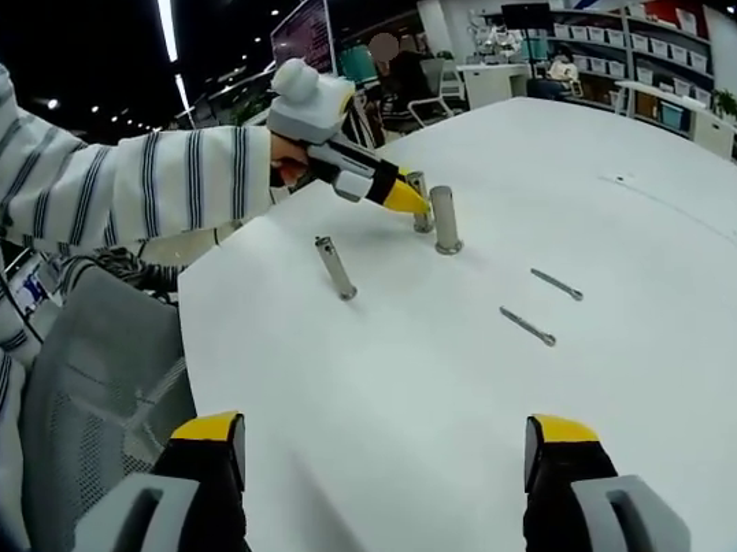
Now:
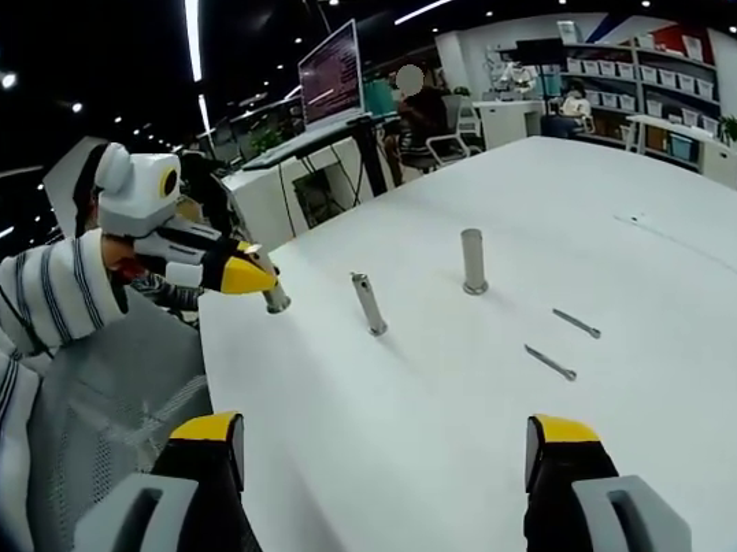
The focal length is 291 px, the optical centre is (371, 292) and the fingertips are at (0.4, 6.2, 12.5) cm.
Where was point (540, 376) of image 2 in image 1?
[517, 341]
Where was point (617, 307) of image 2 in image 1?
[600, 269]
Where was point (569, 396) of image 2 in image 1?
[549, 364]
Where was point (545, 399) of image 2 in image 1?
[524, 367]
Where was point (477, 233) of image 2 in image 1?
[447, 191]
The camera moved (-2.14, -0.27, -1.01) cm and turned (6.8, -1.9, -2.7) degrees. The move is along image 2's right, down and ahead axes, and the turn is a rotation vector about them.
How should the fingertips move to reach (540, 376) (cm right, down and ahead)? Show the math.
Match in image 1: (517, 341)
Lens distortion: too large to triangulate
Estimated depth ≈ 18.8 cm
Right of the camera ≈ 12.8 cm
Down from the camera ≈ 6.4 cm
From the fingertips = (right, down, depth) − fingertips = (12.8, 6.4, 18.8) − (0.4, 6.2, 12.5) = (12.4, 0.2, 6.3) cm
Between the fingers? no
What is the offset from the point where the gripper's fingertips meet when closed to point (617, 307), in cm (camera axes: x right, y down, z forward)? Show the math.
Match in image 1: (600, 269)
Lens distortion: too large to triangulate
Estimated depth ≈ 20.6 cm
Right of the camera ≈ 23.6 cm
Down from the camera ≈ 1.5 cm
From the fingertips = (right, down, depth) − fingertips = (23.6, 1.5, 20.6) − (0.4, 6.2, 12.5) = (23.2, -4.7, 8.1) cm
Between the fingers? no
